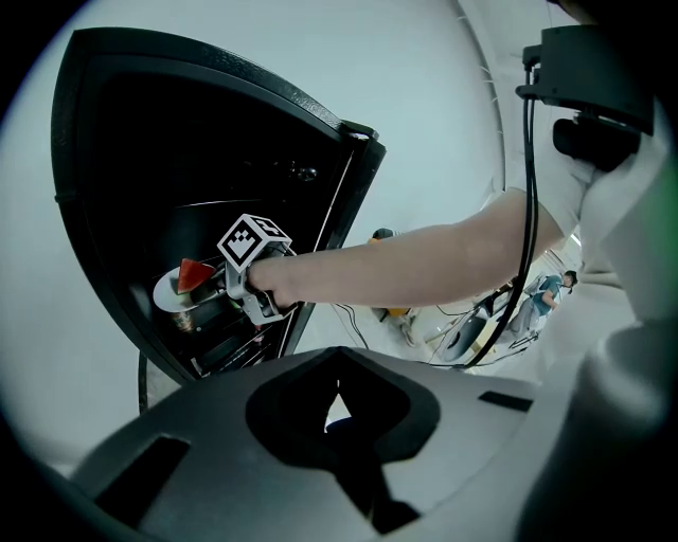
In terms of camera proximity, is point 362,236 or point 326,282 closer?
point 326,282

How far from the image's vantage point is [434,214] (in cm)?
181.7

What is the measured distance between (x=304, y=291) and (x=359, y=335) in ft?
3.737

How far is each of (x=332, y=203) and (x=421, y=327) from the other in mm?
1448

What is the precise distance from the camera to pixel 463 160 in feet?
4.470

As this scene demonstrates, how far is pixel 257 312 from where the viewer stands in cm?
22.4

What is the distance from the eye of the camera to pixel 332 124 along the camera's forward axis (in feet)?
0.637

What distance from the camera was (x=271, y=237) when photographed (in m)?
0.210

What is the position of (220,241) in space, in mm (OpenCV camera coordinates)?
(-175, -43, 202)

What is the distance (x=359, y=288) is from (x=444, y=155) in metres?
1.821

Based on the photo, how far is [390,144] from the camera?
0.912 meters

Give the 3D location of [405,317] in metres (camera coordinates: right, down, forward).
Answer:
(0.583, 0.417, 1.350)

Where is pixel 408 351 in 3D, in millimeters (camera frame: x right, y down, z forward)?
(614, 734, 1290)

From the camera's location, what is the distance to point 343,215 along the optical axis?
0.334m

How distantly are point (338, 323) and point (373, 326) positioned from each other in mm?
343

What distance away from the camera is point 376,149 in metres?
0.251

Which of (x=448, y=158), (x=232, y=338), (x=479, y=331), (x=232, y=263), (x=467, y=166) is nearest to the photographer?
(x=232, y=263)

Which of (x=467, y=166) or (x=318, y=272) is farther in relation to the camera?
(x=467, y=166)

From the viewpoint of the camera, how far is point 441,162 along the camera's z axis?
1244 millimetres

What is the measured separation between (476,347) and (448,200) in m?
1.764

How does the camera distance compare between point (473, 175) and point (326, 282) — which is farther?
point (473, 175)

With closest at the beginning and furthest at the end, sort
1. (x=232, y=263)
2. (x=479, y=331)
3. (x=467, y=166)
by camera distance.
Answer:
(x=232, y=263) → (x=479, y=331) → (x=467, y=166)

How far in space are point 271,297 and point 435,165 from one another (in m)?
1.791
